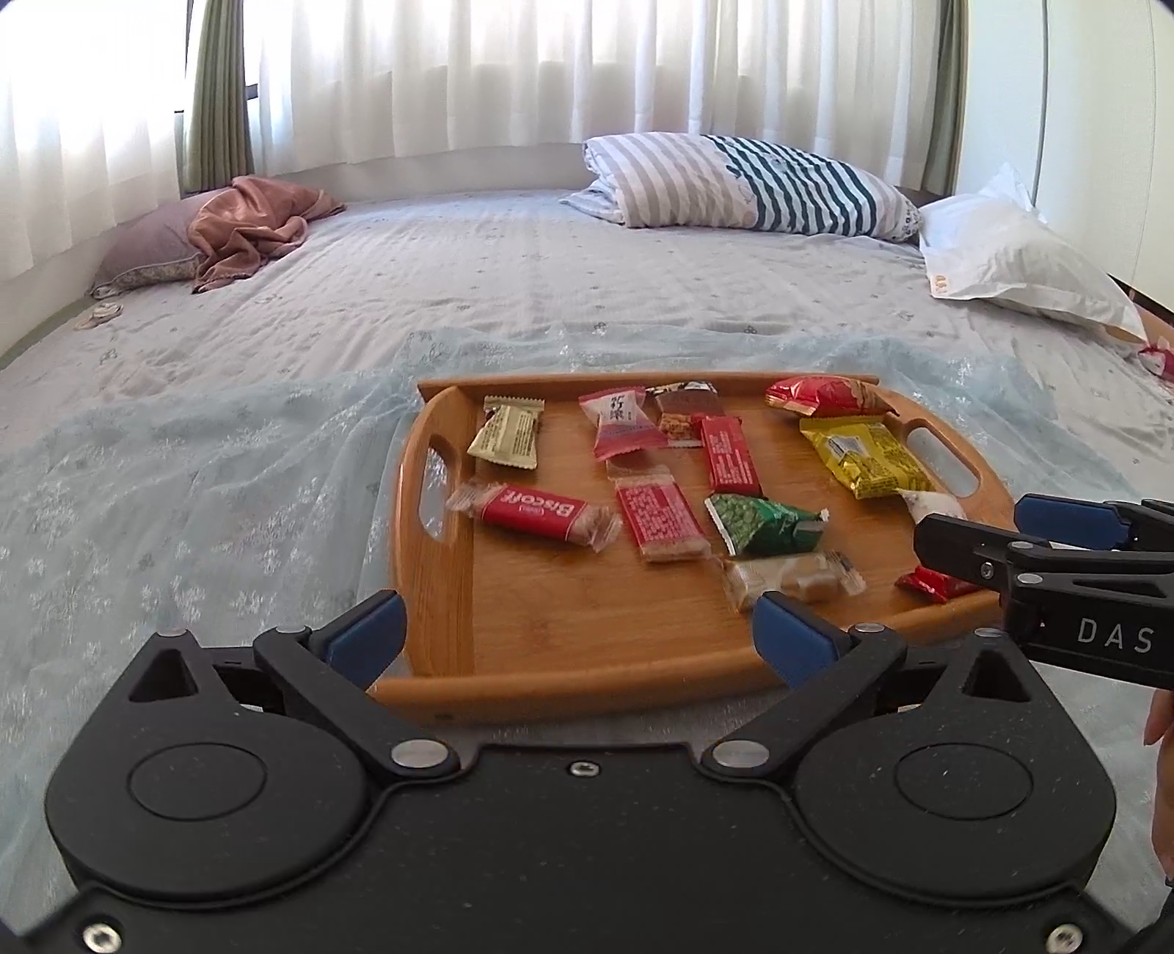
**To get the white pillow at x=1028, y=257 centred in the shot as soon as possible, should the camera turn left or right?
1: left
2: right**
2

**Knock the red Biscoff pack at x=533, y=512 into the yellow pack at x=866, y=456: which way does the yellow pack at x=866, y=456 go on camera, right or left?
1: left
2: right**
2

**Would the claim 'the yellow pack at x=866, y=456 sits to the left of the red Biscoff pack at x=533, y=512 from the camera's view' be a mistake?
1: yes
2: no**
1

**To keep the red bag at x=822, y=395 in the shot while discarding one half, right or left, which half goes?
1: left
2: right**
1

**To look directly at the red bag at x=822, y=395, should a person sharing the camera's viewpoint turn right or left?
1: left
2: right**
2

